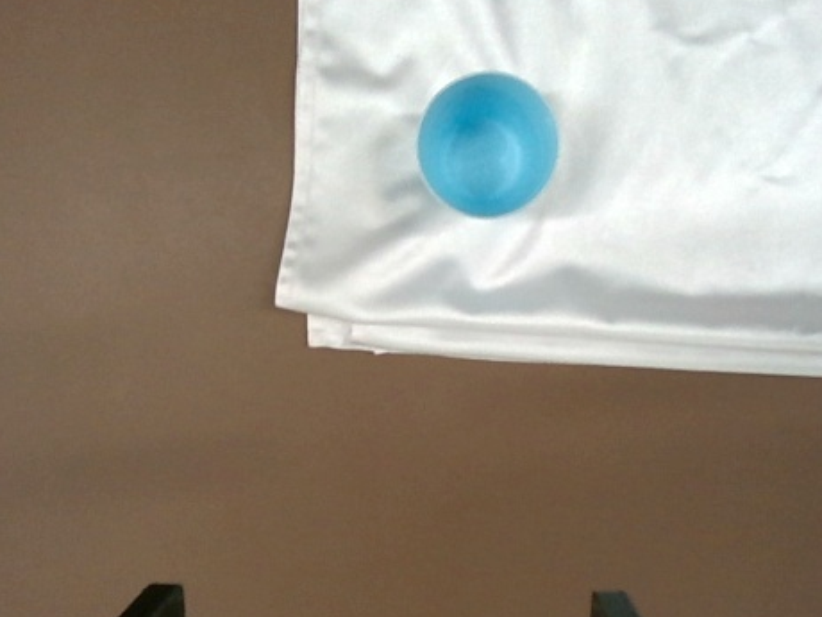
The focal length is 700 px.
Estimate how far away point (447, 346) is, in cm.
46.6
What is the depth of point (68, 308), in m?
0.475
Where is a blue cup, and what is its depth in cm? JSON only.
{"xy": [488, 133], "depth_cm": 38.3}
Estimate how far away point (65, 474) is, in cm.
49.8
